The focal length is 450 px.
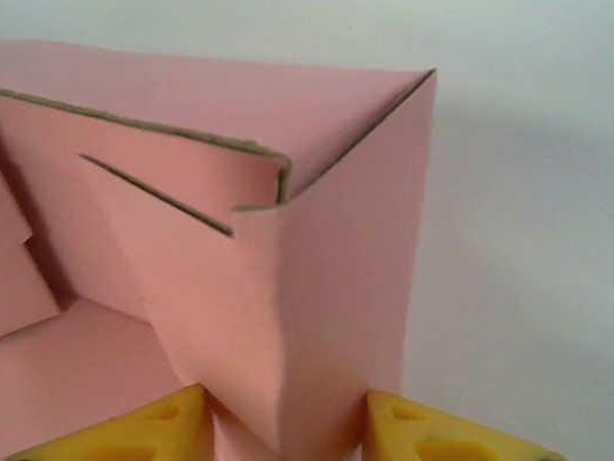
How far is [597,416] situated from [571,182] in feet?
0.22

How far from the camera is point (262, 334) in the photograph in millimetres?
66

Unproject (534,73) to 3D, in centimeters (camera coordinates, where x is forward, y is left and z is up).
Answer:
(16.3, -8.0, 5.5)

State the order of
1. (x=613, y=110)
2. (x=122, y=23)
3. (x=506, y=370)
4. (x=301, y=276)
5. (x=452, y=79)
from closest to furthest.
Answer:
(x=301, y=276) < (x=506, y=370) < (x=613, y=110) < (x=452, y=79) < (x=122, y=23)

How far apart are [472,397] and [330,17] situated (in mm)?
166

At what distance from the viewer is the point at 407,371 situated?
0.13 m

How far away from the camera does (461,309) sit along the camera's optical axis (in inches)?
5.31

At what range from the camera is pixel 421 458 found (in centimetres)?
6.7

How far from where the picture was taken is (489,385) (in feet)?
0.41

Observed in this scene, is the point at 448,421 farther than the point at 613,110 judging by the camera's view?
No

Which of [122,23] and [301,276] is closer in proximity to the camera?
[301,276]

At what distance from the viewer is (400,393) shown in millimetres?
122

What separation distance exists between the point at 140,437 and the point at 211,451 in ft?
0.10

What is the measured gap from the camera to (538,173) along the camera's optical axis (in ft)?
0.48

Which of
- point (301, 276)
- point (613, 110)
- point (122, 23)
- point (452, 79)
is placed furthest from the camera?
point (122, 23)

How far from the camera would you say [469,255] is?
141mm

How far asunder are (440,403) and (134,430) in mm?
86

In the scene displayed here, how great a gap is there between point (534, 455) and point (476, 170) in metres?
0.10

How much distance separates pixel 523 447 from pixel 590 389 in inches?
2.47

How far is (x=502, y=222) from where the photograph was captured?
0.469 ft

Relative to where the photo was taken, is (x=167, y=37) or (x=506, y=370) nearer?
(x=506, y=370)

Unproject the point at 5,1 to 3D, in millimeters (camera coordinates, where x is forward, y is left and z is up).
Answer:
(302, 208, 158)

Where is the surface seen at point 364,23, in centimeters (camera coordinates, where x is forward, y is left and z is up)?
(19.7, -2.5, 8.9)
